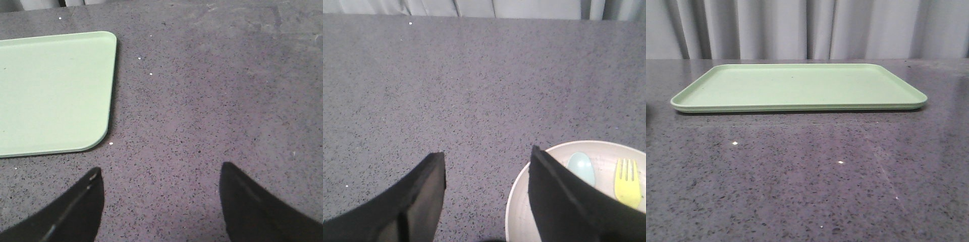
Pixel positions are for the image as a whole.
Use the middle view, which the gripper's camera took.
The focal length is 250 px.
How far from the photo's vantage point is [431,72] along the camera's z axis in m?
0.483

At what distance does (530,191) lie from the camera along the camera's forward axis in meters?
0.117

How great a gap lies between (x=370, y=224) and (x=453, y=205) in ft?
0.825

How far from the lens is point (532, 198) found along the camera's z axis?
0.112 meters

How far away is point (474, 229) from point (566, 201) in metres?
0.228

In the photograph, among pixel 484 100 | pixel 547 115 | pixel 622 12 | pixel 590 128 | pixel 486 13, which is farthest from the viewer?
pixel 486 13

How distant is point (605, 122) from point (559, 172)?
0.297 metres

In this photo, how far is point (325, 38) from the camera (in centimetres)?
64.3

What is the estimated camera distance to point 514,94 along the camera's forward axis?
1.351 ft

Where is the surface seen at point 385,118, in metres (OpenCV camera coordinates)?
(-0.164, 0.014, 0.413)

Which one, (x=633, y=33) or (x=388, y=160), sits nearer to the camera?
(x=388, y=160)

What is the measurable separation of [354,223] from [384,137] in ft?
1.128

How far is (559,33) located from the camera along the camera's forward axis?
0.517m

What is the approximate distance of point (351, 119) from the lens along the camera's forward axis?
1.381 ft

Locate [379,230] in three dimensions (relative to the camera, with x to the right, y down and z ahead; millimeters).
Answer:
(-25, 29, 60)

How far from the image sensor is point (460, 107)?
1.338 feet

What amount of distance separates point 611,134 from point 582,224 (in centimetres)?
30.6

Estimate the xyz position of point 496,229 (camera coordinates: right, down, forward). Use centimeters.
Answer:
(1.3, 13.3, 27.5)

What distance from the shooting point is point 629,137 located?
1.092 ft

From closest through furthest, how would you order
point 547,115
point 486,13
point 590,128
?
1. point 590,128
2. point 547,115
3. point 486,13

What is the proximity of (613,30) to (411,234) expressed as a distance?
54.3 cm

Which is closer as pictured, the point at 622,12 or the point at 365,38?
the point at 622,12

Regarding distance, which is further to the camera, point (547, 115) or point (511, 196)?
point (547, 115)
